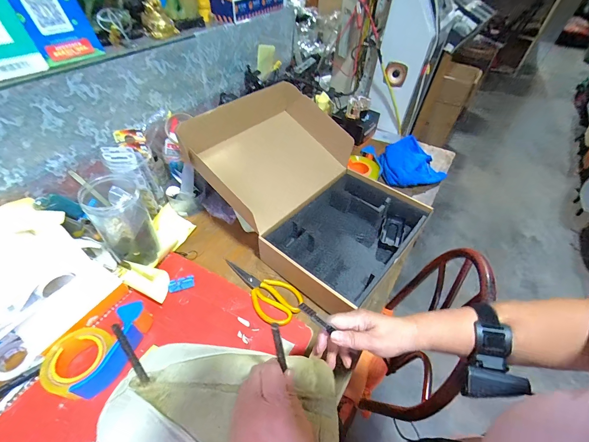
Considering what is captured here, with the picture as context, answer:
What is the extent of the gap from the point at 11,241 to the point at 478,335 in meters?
0.774

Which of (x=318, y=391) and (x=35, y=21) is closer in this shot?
(x=318, y=391)

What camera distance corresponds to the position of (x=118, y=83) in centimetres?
62.7

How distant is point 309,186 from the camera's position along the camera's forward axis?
75.1cm

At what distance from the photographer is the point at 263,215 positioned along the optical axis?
679 millimetres

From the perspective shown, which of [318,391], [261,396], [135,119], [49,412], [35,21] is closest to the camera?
[261,396]

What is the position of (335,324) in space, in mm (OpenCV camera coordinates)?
(52, 131, 355)

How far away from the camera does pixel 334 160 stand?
2.586ft

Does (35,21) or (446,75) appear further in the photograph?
(446,75)

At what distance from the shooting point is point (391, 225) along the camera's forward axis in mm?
734

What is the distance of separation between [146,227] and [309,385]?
470 millimetres

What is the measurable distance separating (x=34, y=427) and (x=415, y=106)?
4.461 feet

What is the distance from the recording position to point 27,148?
0.537 m

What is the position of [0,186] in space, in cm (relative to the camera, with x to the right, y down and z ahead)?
(-54.9, -6.4, 52.5)

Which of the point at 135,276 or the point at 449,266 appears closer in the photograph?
the point at 135,276

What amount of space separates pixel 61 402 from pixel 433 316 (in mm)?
590

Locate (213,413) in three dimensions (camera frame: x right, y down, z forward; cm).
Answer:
(-8.6, 20.5, 29.8)

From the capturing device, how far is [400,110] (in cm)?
111.7

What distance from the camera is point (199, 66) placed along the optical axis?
2.553 feet

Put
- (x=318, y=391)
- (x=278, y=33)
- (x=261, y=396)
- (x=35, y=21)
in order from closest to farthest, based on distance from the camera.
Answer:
1. (x=261, y=396)
2. (x=318, y=391)
3. (x=35, y=21)
4. (x=278, y=33)

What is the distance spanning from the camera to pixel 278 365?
27.7 centimetres

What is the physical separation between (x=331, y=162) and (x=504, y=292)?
1.353 m

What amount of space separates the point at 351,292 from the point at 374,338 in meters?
0.266
